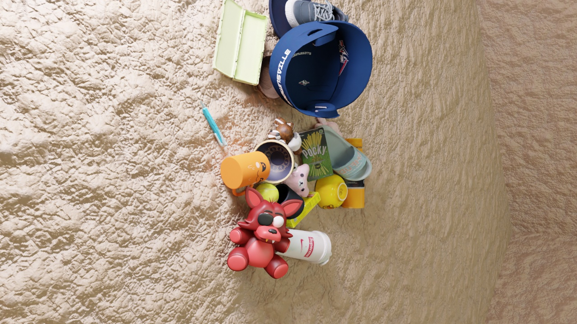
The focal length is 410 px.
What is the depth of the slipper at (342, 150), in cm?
127.9
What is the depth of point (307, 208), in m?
1.19
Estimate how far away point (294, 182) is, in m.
1.15
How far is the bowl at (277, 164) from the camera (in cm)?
107.7
